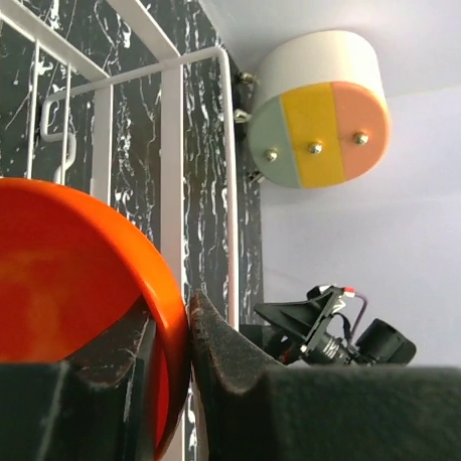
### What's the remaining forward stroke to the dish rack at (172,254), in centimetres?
Something like 5.9 centimetres.

